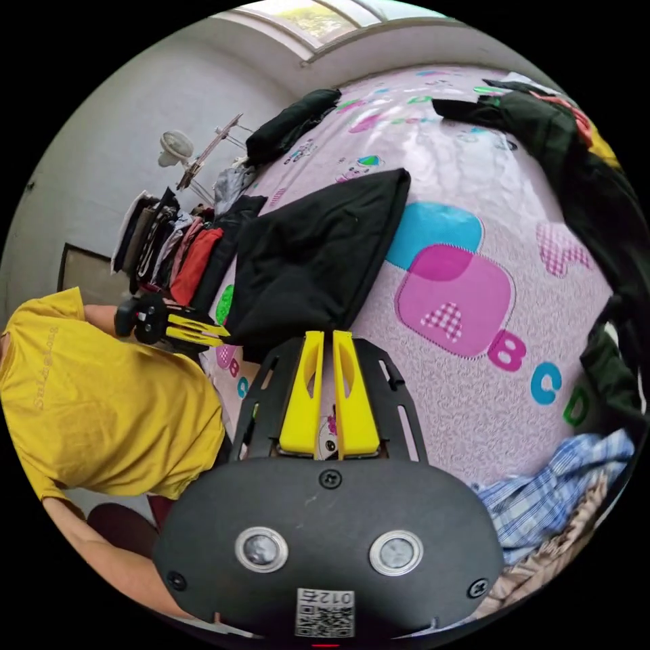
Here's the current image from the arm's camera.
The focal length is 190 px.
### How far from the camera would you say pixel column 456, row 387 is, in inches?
~6.6 inches

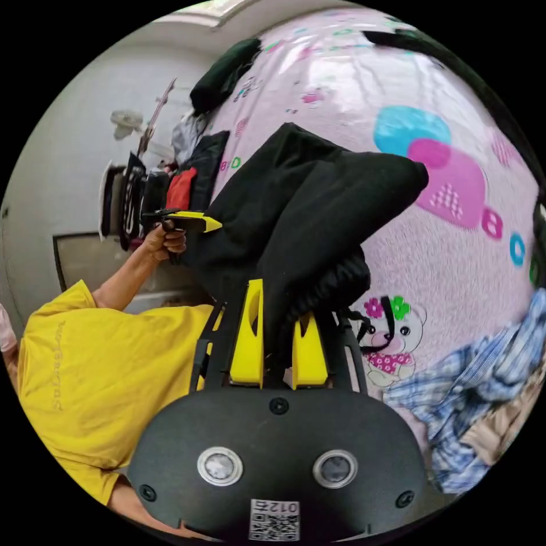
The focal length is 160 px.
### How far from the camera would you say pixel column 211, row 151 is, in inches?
~19.5 inches

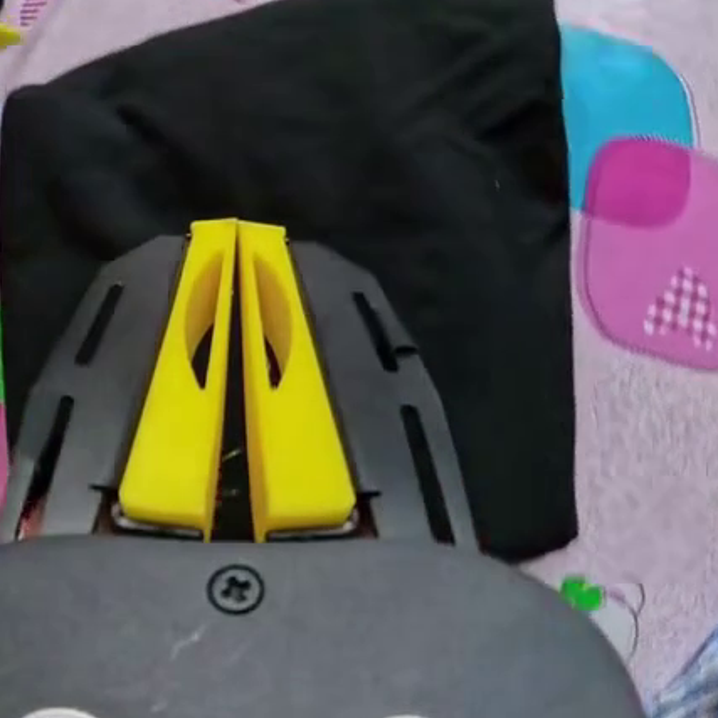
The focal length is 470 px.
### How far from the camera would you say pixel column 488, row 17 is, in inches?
~8.8 inches

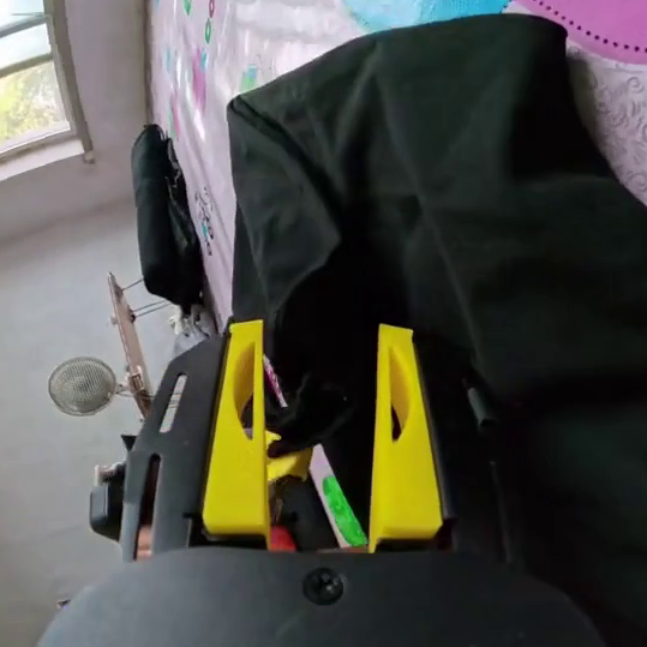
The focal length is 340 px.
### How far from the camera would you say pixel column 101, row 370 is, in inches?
~40.6 inches

